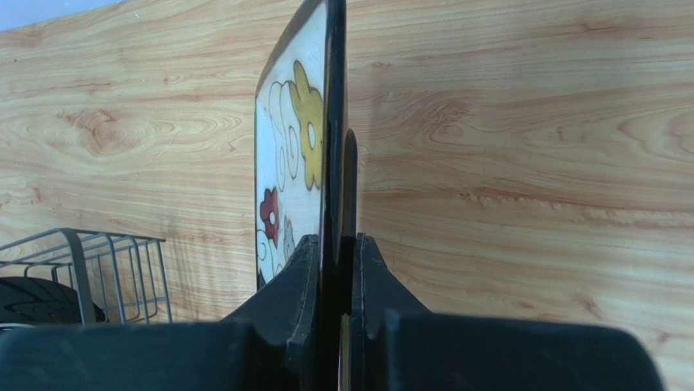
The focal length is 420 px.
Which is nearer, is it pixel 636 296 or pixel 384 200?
pixel 636 296

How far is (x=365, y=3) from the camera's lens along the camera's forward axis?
0.334m

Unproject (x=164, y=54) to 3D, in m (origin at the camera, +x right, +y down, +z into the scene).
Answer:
(-0.198, -0.153, 0.446)

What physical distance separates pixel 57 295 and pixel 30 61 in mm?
359

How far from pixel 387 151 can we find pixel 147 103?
297 mm

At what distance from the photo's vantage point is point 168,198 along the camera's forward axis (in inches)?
17.65

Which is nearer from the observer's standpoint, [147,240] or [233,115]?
[233,115]

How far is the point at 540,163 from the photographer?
27.8cm

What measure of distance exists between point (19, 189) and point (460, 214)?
0.643m

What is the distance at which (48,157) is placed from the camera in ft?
1.842

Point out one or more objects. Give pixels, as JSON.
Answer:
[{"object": "plate", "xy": [300, 148]}]

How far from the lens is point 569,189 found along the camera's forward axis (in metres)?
0.270

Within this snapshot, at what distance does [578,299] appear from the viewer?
26.9 centimetres

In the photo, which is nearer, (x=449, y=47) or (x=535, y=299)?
(x=535, y=299)

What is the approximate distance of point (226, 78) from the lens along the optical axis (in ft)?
1.329

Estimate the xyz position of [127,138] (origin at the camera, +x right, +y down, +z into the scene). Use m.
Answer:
(-0.257, -0.067, 0.479)

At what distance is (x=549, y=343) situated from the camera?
0.033m

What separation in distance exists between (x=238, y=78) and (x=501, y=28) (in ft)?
0.778
